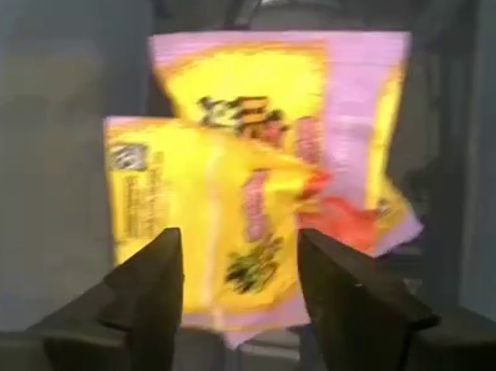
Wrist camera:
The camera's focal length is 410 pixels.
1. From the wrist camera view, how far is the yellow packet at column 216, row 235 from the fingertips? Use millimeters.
22 millimeters
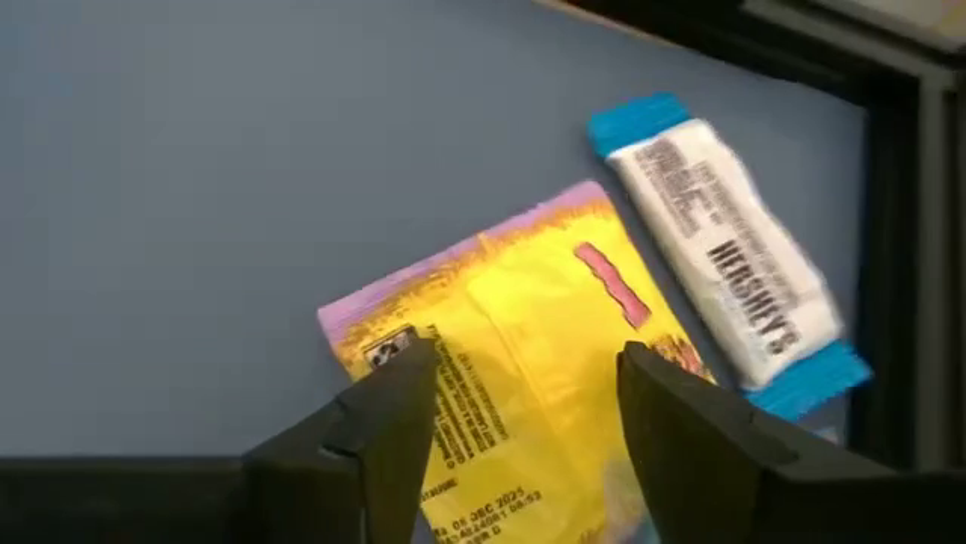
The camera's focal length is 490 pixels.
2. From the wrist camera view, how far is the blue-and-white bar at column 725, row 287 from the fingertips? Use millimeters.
52 millimeters
